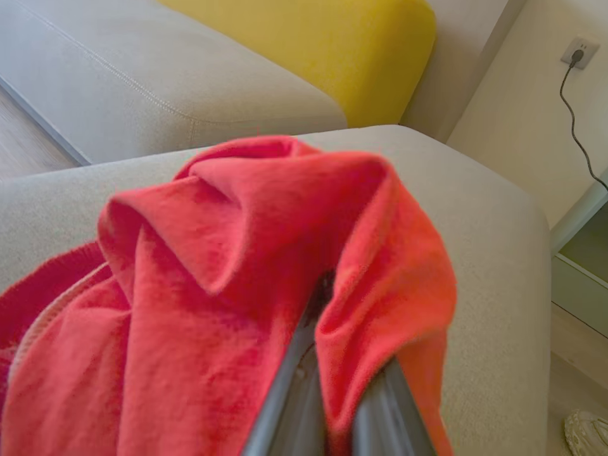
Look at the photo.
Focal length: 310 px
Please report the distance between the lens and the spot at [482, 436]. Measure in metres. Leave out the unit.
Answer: 0.179
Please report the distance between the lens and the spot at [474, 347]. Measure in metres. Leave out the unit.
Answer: 0.231
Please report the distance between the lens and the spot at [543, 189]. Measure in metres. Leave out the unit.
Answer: 0.980
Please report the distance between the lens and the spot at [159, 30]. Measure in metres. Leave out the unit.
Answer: 0.725
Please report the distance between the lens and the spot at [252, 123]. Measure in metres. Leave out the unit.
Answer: 0.544
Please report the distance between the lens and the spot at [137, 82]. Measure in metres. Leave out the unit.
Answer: 0.549
